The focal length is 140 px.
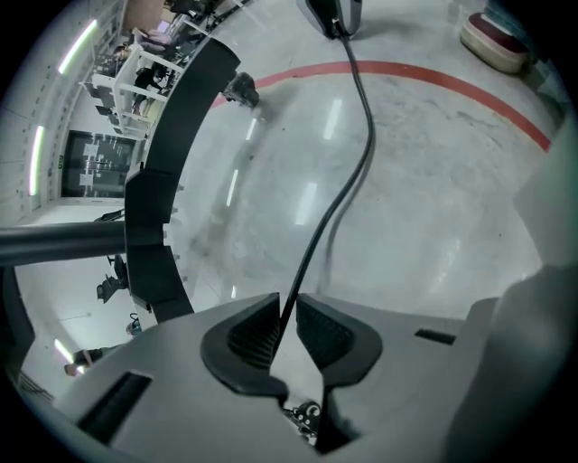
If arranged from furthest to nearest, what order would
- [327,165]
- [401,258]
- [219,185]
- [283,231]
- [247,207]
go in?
[219,185] → [247,207] → [283,231] → [327,165] → [401,258]

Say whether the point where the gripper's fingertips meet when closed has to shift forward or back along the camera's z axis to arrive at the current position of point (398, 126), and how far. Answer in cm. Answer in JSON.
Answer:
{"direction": "back", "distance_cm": 2.6}

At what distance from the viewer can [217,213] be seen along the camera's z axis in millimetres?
215

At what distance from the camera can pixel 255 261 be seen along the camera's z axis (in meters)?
0.180

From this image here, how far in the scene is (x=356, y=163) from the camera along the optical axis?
109mm

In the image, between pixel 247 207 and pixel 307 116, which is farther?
pixel 247 207

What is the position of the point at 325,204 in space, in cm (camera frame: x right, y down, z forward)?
(3.6, -2.5, 12.6)

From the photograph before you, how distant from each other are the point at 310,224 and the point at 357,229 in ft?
0.149

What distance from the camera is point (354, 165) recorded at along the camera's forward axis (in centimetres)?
11.0

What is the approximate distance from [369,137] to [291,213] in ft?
0.353

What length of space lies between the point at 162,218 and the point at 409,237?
0.305 metres

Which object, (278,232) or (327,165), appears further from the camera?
(278,232)

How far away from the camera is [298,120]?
0.442ft

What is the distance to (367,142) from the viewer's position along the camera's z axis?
0.101 metres

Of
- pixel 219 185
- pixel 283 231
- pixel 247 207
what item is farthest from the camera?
pixel 219 185

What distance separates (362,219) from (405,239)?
40 millimetres

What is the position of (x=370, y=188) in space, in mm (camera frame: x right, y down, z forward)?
(71, -36, 104)

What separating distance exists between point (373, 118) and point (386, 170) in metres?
0.057

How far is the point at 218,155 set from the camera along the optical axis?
0.212 metres

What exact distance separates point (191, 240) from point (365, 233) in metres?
0.339

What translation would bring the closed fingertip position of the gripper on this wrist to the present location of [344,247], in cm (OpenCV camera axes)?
(4.3, -3.8, 0.8)

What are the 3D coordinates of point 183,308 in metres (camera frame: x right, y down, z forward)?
(-0.141, 0.106, 0.143)

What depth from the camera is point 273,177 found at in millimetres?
155

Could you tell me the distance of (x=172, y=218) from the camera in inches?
13.55

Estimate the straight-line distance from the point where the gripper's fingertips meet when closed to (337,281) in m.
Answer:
0.041

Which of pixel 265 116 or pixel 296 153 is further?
pixel 265 116

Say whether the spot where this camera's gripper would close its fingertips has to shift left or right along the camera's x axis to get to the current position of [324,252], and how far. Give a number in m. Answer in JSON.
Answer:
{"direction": "right", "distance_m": 0.027}
